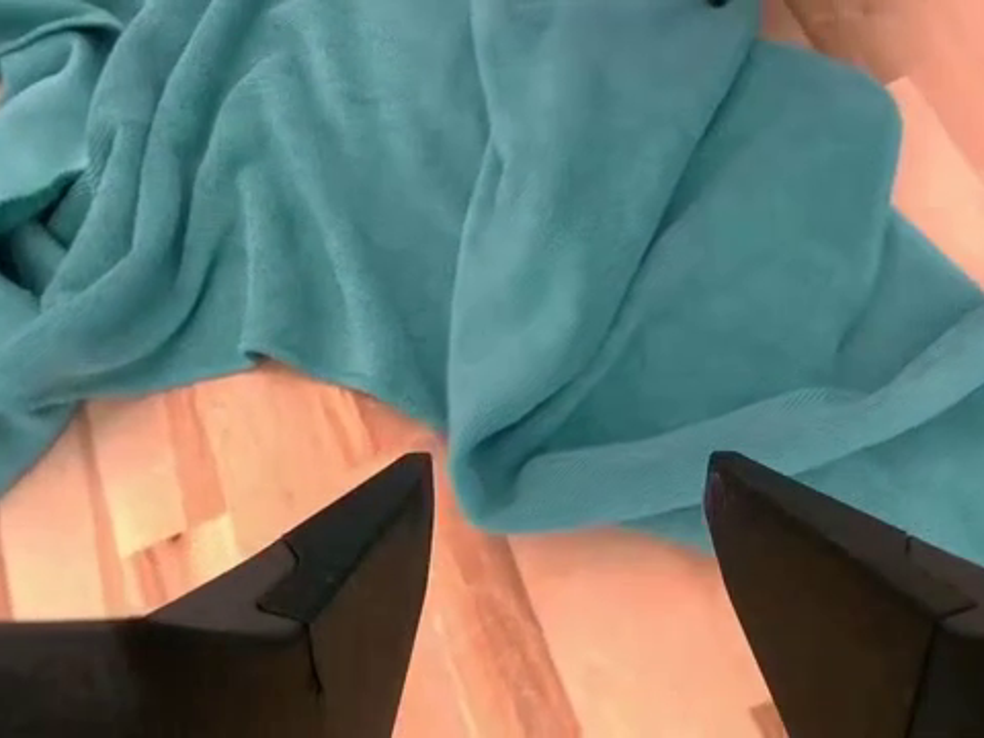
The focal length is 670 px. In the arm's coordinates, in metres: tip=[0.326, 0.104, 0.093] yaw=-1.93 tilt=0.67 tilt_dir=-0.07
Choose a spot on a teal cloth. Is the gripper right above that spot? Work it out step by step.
Teal cloth: at (517, 208)
Going straight down, the gripper lands at: (622, 516)
Error right in the picture ≈ -0.032 m
Error up in the picture ≈ 0.103 m
Picture right, in the arm's axes = (cos(yaw), sin(yaw)) = (cos(-1.93), sin(-1.93)) = (-0.352, -0.936)
Picture up, in the arm's axes = (-sin(yaw), cos(yaw)) = (0.936, -0.352)
Move = error right × picture right + error up × picture up = -0.032 × (-0.352, -0.936) + 0.103 × (0.936, -0.352) = (0.108, -0.006) m
New position = tip + move = (0.326, 0.104) + (0.108, -0.006) = (0.434, 0.098) m
Distance to move = √(0.108² + (-0.006)²) = 0.108 m
Lined up (within 0.02 m)? 0.108 ≥ 0.02, so no
